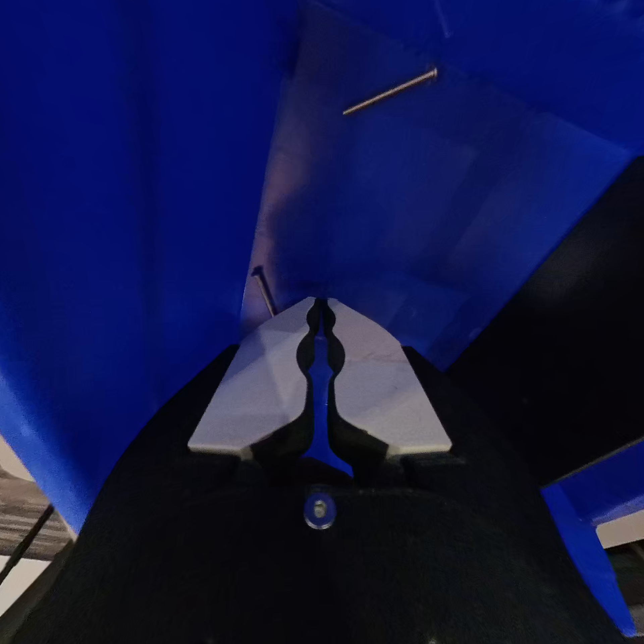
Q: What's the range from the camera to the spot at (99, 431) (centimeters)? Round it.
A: That's 6 cm.
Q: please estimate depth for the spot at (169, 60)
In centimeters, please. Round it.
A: Depth: 5 cm.
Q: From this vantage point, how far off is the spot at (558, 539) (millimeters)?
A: That's 49 mm.
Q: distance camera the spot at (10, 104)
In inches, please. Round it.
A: That's 1 in.
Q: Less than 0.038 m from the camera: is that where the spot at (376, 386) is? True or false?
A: False.
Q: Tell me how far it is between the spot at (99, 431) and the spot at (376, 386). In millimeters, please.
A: Around 70 mm, point to point.
